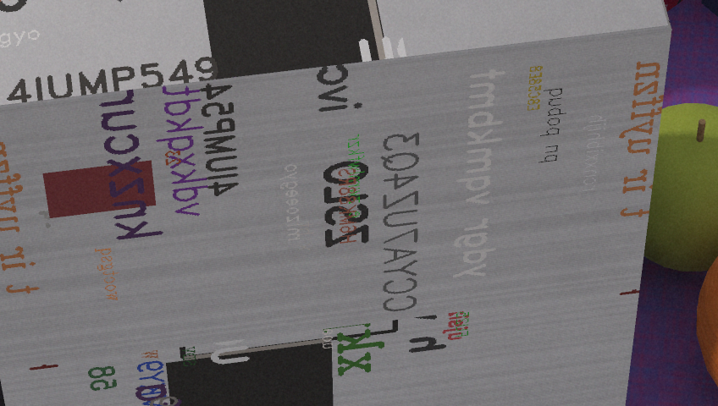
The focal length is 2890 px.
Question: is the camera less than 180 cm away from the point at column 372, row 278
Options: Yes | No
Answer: Yes

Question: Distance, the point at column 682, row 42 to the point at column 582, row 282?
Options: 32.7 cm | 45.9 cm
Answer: 32.7 cm

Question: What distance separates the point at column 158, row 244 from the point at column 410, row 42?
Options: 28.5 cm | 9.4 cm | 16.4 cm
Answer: 9.4 cm

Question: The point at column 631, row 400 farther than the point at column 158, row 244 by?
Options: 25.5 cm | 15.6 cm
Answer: 25.5 cm

